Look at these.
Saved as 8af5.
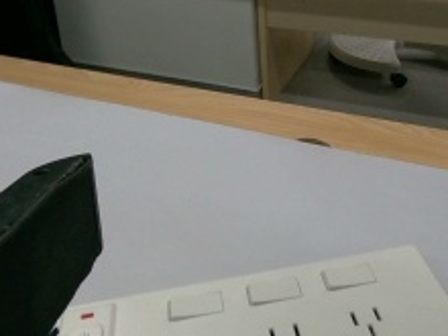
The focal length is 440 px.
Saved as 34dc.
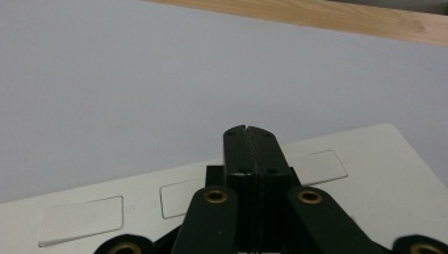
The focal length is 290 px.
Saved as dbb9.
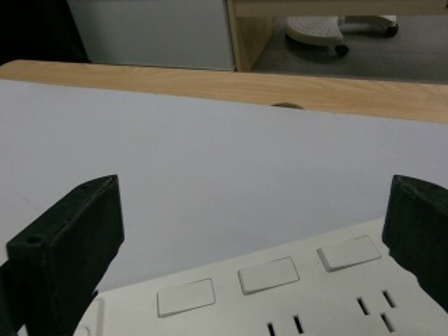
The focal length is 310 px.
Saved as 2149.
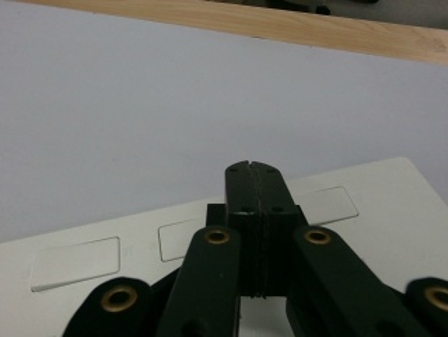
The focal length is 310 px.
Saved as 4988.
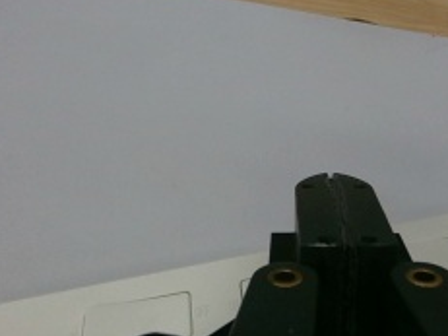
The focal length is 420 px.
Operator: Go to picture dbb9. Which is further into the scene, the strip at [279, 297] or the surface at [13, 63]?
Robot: the surface at [13, 63]
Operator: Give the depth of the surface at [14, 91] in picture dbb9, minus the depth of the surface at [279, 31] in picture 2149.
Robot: 13.9cm
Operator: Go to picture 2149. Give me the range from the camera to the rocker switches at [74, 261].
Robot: 10.5cm
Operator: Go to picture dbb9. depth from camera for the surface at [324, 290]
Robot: 14.7cm
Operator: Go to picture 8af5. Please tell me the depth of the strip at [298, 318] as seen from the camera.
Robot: 23.6cm
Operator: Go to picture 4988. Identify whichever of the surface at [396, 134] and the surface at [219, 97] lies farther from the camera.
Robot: the surface at [219, 97]
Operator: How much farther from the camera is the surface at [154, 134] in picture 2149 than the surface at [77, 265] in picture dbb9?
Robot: 10.9cm
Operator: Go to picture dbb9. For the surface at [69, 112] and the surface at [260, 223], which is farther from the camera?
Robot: the surface at [69, 112]
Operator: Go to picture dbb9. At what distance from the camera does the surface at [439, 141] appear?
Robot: 23.7cm
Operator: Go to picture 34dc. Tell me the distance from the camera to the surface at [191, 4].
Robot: 31.4cm
